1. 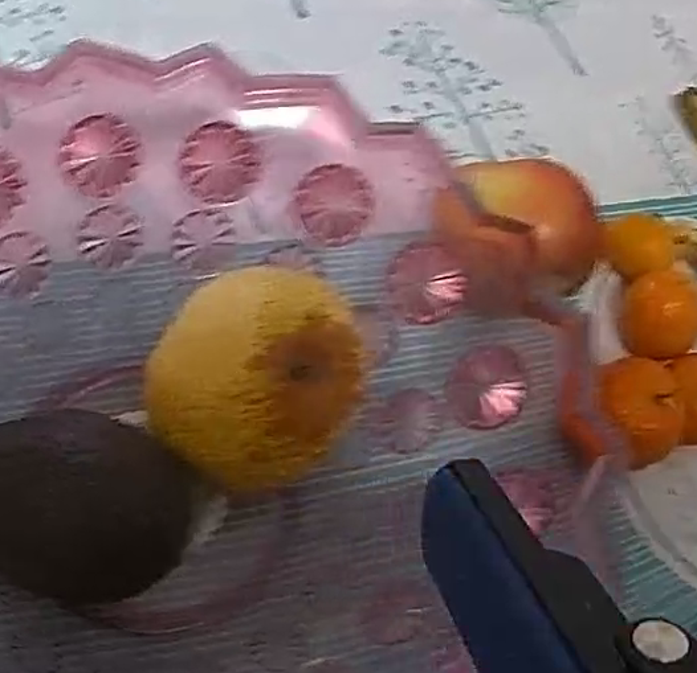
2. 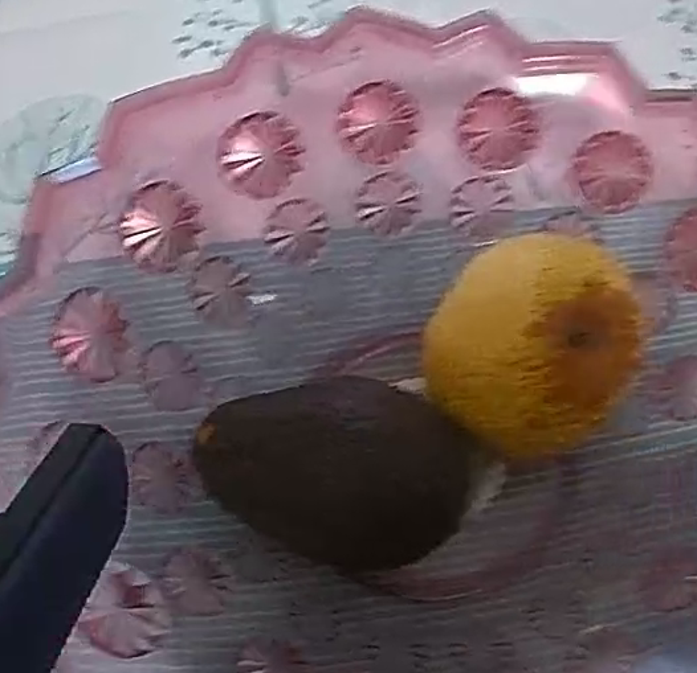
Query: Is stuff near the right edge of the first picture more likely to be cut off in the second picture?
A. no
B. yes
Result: B
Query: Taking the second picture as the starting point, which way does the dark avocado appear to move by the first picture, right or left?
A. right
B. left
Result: B
